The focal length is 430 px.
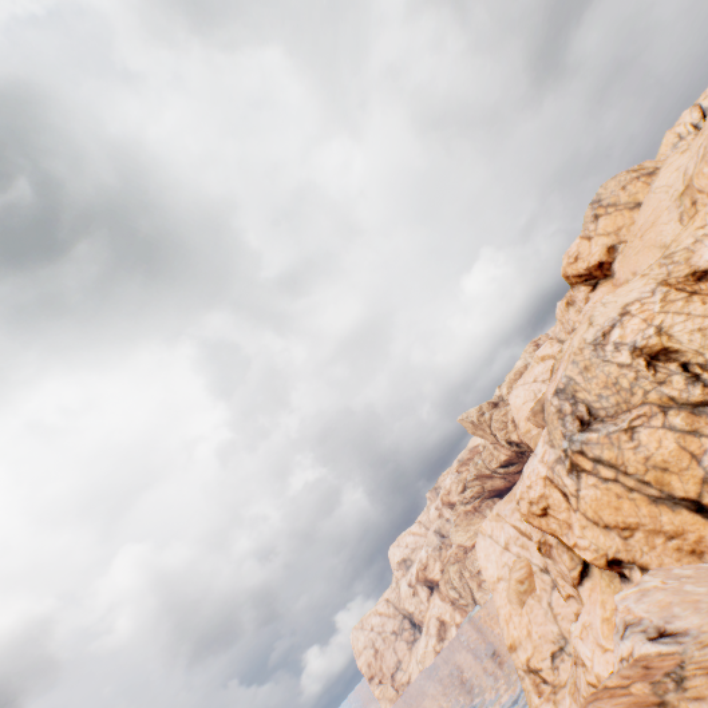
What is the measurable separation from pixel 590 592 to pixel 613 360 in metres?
19.6

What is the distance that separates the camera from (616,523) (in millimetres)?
28552

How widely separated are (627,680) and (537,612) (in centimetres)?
4479

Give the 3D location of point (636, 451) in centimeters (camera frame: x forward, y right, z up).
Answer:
(2635, 1801, -620)

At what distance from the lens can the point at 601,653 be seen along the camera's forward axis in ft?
99.1

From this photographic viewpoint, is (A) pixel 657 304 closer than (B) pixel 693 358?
No

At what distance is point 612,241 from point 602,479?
2953 centimetres

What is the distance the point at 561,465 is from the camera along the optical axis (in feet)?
103

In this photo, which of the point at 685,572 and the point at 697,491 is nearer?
the point at 685,572

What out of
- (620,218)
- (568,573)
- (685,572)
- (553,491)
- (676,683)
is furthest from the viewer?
(620,218)

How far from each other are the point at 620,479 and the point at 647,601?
13.5m

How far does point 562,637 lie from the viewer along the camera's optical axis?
45.9 meters

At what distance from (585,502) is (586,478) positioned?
1.86 metres

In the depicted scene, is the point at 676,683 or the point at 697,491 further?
the point at 697,491

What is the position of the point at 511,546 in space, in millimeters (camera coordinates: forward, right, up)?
(52759, 20367, -24374)

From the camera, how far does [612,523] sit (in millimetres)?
28741

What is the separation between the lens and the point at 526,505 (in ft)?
117

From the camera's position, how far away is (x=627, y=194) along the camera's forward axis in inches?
1845

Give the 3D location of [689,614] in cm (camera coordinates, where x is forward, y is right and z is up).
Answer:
(1374, 1130, -871)

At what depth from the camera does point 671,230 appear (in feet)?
110

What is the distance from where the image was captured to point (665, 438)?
2510 centimetres

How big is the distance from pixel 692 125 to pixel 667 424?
1836 inches

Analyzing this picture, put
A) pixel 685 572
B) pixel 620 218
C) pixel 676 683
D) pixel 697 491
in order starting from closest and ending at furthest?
pixel 676 683, pixel 685 572, pixel 697 491, pixel 620 218
